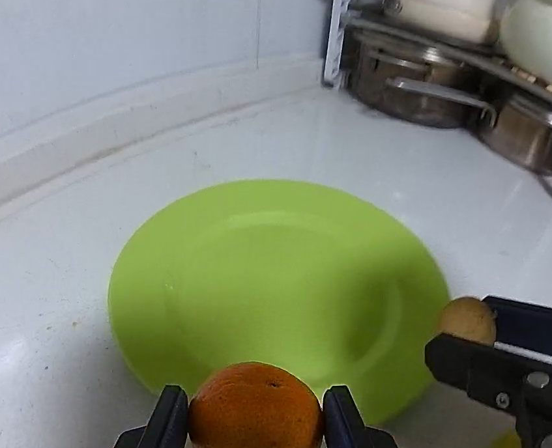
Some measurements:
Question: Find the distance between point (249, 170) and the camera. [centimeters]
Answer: 38.9cm

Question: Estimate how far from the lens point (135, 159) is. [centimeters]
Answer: 39.9cm

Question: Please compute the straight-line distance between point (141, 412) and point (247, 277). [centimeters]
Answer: 11.5cm

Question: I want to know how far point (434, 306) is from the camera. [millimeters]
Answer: 244mm

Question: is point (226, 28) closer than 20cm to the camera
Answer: nope

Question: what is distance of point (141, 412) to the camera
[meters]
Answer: 0.188m

